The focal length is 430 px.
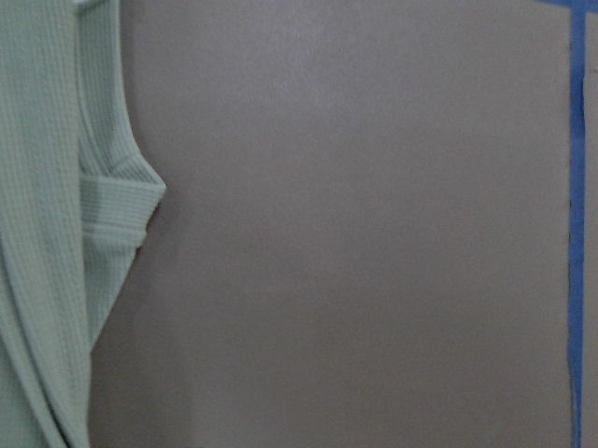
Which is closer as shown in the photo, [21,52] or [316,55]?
[21,52]

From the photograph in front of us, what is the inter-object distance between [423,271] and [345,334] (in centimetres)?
4.9

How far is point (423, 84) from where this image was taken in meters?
0.212

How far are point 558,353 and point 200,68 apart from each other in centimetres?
22.6

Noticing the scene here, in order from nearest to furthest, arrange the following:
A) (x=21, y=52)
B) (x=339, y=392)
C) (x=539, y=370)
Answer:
(x=21, y=52), (x=339, y=392), (x=539, y=370)

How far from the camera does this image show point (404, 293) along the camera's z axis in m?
0.204

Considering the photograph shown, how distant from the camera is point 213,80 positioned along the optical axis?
0.187 m

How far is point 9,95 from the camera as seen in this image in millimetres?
160

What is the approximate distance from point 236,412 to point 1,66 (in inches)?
6.45

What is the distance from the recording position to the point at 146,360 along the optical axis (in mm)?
175

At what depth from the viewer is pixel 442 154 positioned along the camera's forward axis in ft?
0.698

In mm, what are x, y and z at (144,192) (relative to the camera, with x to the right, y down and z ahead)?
(-62, -12, 172)

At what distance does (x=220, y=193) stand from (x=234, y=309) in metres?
0.050

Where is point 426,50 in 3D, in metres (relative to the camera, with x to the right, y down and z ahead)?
(0.062, -0.085, 0.213)

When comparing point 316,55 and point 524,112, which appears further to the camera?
point 524,112

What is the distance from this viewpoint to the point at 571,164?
0.231m

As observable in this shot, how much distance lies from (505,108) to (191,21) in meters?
0.160

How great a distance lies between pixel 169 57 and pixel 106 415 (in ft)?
0.488

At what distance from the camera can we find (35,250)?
0.532ft

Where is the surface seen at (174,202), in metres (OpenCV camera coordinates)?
(-0.053, -0.009, 0.181)

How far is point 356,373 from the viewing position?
7.74 inches

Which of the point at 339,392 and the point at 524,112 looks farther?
the point at 524,112

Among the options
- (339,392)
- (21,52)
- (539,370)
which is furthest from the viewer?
(539,370)
